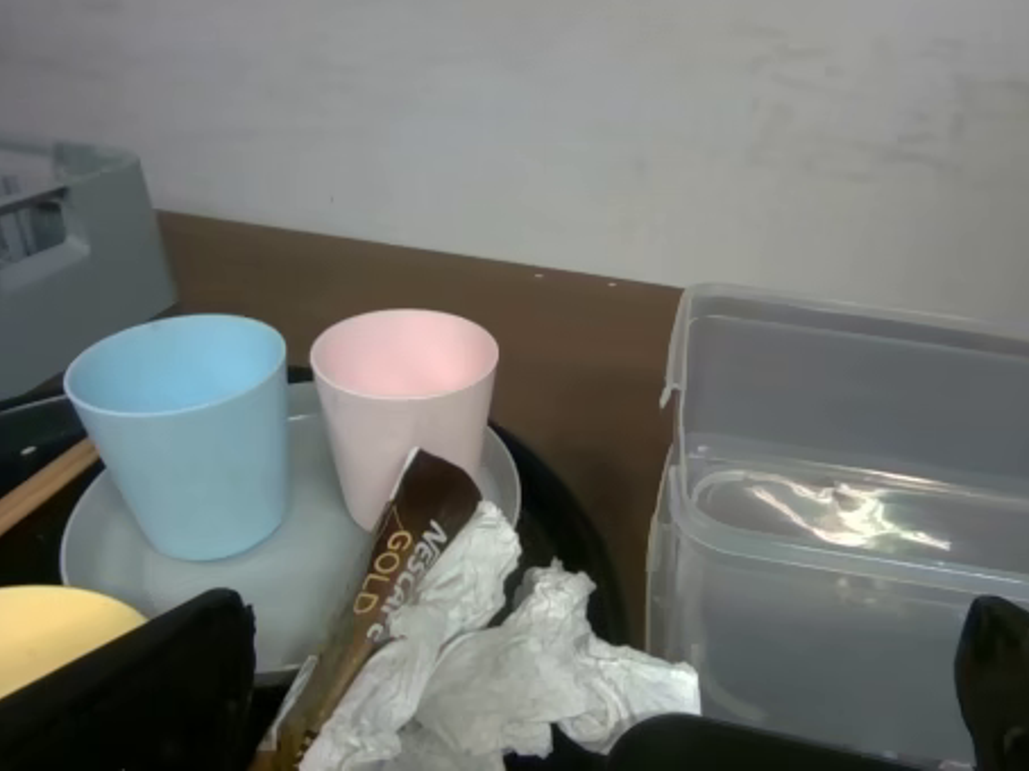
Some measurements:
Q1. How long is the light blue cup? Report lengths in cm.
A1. 9.9

